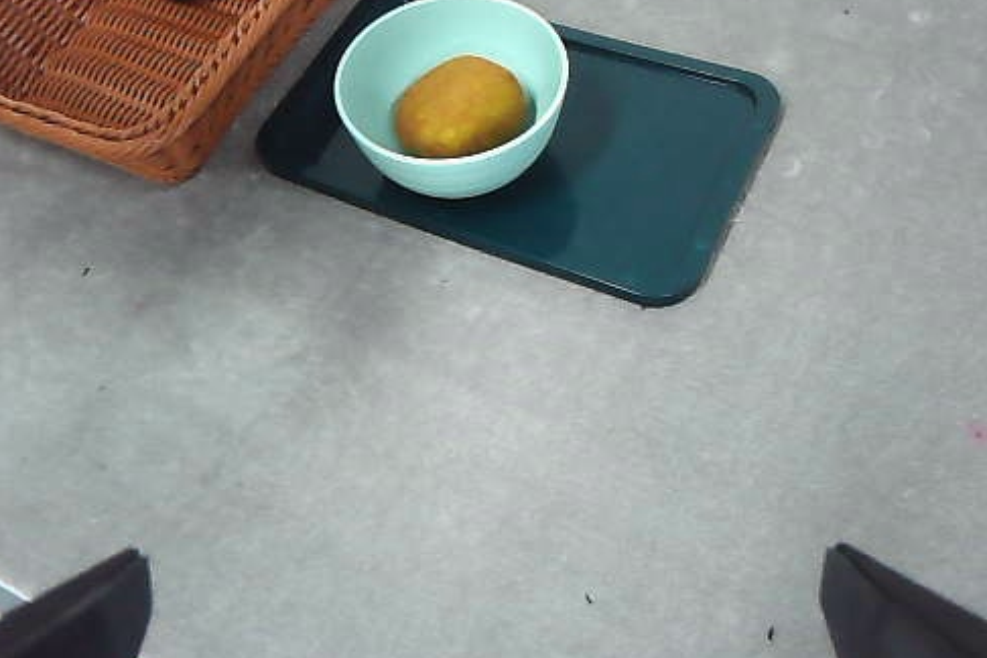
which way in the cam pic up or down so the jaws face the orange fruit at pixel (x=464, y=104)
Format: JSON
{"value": "up"}

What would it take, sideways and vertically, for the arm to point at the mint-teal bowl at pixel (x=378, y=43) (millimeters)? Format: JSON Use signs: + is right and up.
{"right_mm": -57, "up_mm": 51}

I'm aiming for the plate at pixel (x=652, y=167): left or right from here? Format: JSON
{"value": "right"}

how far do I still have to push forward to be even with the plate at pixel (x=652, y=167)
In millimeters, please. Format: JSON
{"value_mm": 396}

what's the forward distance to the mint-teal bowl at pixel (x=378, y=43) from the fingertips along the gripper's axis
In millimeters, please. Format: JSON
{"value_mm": 415}

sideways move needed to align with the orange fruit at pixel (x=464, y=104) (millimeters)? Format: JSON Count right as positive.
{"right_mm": -11}

